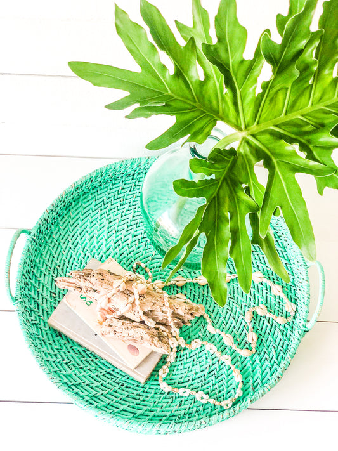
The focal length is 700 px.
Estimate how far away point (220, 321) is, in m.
1.205
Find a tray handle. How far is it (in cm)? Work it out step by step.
Location: (9, 261)
Edges: (12, 302), (18, 229)
Size in the image = √((18 − 12)² + (302 − 229)²) = 73 px
Actual size ≈ 12.1 cm
Depth = focal length × actual size / size in the image = 700 × 12.1 / 73 = 116.0 cm
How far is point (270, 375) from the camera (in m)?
1.150
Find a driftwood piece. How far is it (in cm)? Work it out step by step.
Location: (120, 298)
Edges: (58, 278), (200, 314)
Size in the image = √((200 − 58)² + (314 − 278)²) = 146 px
Actual size ≈ 23.7 cm
Depth = focal length × actual size / size in the image = 700 × 23.7 / 146 = 113.6 cm
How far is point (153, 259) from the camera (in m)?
1.240
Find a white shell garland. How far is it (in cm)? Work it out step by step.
Location: (196, 343)
Edges: (103, 295), (255, 345)
Size in the image = √((255 − 103)² + (345 − 295)²) = 160 px
Actual size ≈ 26.5 cm
Depth = focal length × actual size / size in the image = 700 × 26.5 / 160 = 115.9 cm
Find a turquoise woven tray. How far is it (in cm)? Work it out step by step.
Location: (125, 240)
Edges: (16, 235), (298, 382)
Size in the image = √((298 − 16)² + (382 − 235)²) = 318 px
Actual size ≈ 53.2 cm
Depth = focal length × actual size / size in the image = 700 × 53.2 / 318 = 117.1 cm
